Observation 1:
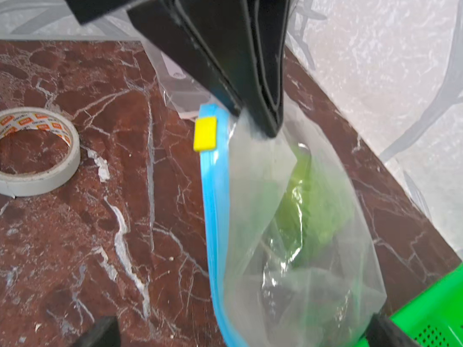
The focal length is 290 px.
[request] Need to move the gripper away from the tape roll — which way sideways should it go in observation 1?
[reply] right
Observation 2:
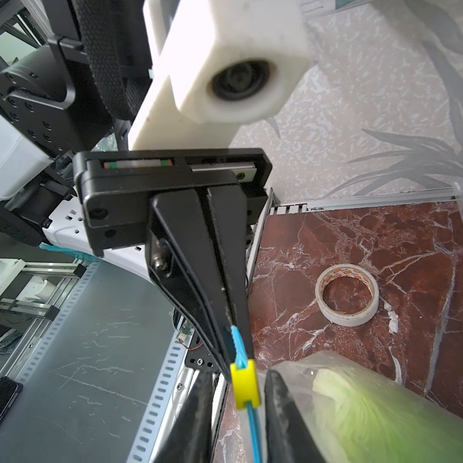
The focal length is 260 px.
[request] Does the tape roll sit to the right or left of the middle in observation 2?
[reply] right
